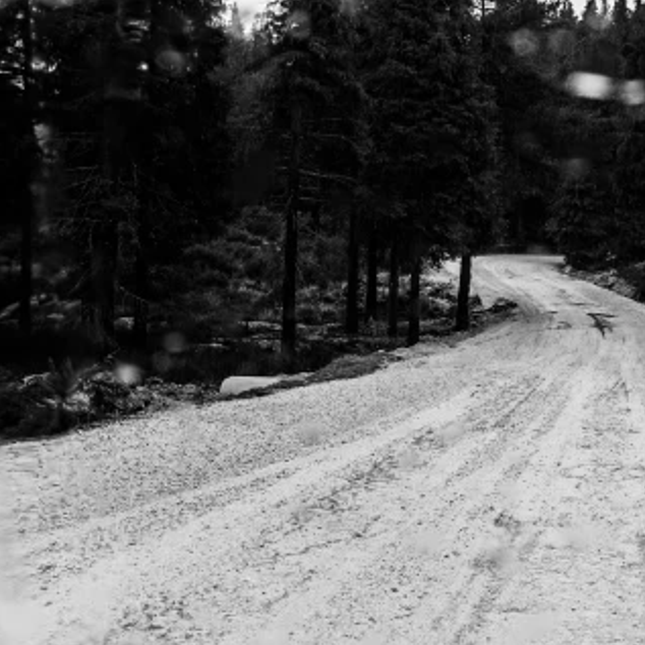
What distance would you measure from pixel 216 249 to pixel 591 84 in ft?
65.9

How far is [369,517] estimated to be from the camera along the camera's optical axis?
7435mm

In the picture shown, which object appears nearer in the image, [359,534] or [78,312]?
[359,534]

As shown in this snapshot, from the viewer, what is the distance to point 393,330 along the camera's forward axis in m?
26.4

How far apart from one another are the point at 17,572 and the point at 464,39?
23.0 m

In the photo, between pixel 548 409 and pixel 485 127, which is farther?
pixel 485 127

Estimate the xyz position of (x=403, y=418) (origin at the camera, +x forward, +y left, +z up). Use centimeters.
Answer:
(1247, -107, -124)

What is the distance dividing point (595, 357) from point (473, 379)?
4.56m

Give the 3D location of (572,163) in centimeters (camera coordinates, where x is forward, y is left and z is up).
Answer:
(4495, -1208, 767)

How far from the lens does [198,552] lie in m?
6.27

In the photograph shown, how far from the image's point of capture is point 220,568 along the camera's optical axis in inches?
233

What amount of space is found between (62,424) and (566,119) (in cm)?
3362

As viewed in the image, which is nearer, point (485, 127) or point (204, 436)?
point (204, 436)

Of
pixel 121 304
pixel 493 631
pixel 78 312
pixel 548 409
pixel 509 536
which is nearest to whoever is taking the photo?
pixel 493 631

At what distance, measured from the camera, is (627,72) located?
4260 centimetres

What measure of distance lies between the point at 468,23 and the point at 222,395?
51.1 feet

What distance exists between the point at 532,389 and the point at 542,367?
308 centimetres

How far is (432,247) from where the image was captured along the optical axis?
25.4 meters

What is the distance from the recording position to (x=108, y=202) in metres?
18.6

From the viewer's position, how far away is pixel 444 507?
7.77m

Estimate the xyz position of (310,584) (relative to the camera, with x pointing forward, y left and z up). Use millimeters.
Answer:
(5635, 60, -1514)

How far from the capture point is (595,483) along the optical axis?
28.9 feet

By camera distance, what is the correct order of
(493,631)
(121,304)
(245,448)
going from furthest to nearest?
(121,304)
(245,448)
(493,631)
